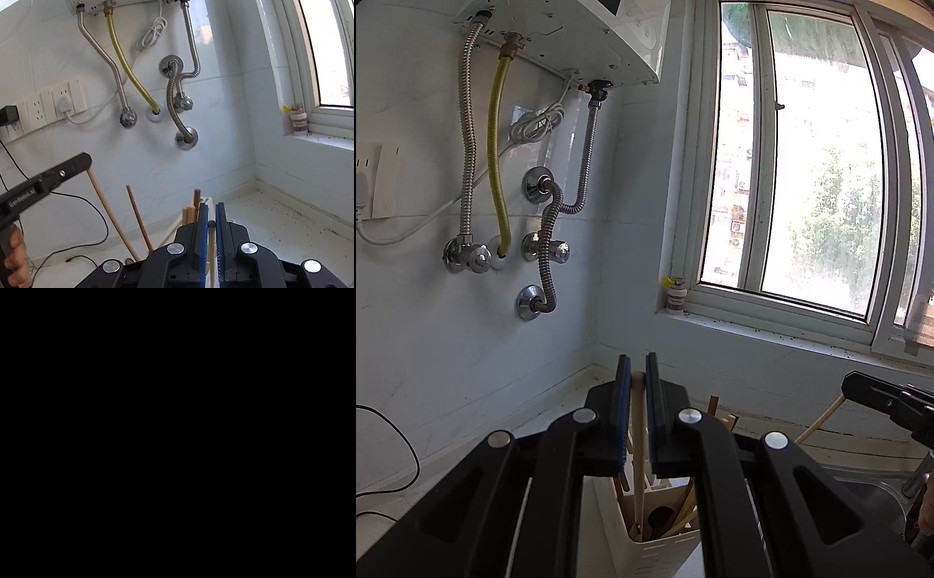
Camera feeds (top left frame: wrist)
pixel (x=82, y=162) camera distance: 20 cm
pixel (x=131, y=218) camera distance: 58 cm
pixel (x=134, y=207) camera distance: 27 cm
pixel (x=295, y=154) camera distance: 47 cm
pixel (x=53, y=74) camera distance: 46 cm
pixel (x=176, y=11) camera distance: 51 cm
